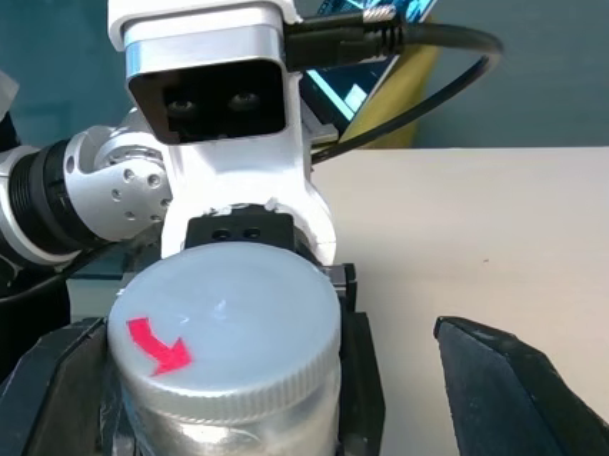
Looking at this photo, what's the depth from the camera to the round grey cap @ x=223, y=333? It's 12 cm away.
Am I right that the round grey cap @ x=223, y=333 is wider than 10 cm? No.
